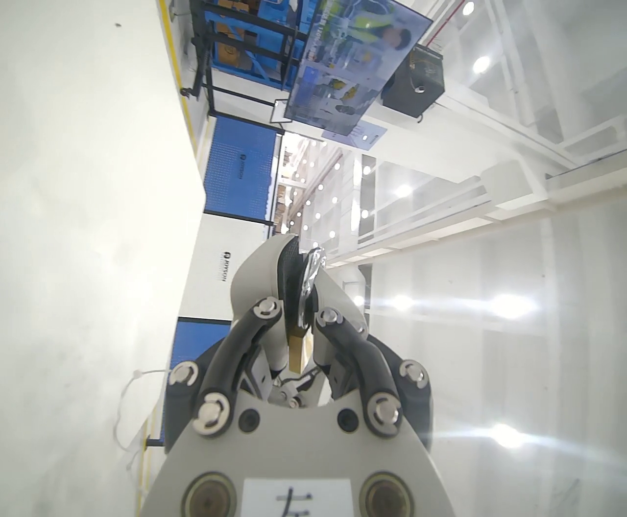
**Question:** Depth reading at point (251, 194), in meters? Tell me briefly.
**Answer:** Somewhere near 3.30 meters.

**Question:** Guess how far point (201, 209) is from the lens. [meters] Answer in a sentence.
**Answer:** It's 0.66 meters away.

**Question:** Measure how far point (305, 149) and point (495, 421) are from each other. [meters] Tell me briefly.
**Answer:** Around 10.31 meters, point to point.

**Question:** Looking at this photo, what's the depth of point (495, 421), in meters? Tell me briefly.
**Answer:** Approximately 5.36 meters.

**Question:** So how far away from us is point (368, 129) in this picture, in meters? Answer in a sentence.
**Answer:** It's about 3.40 meters away.

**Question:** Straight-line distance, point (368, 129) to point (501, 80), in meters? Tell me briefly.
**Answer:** Somewhere around 5.77 meters.

